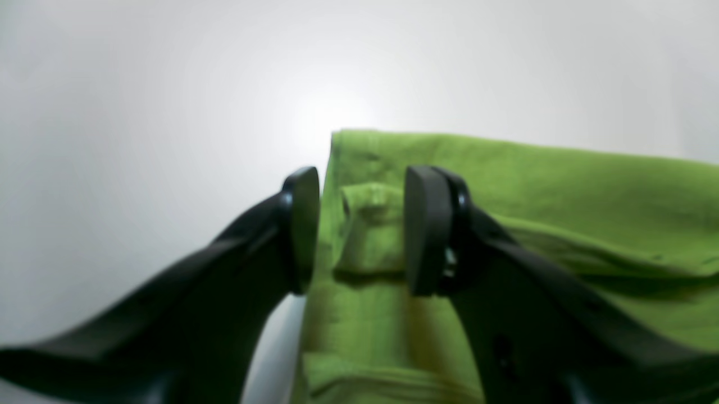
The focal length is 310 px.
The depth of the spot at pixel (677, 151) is 0.183 m.
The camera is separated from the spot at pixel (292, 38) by 0.195 m.
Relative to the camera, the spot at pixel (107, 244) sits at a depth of 0.156 m.
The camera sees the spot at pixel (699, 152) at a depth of 0.184 m.
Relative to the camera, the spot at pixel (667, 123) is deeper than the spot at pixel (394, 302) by 0.048 m.
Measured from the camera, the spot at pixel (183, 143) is 0.172 m away.
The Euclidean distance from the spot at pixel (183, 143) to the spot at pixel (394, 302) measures 0.145 m.
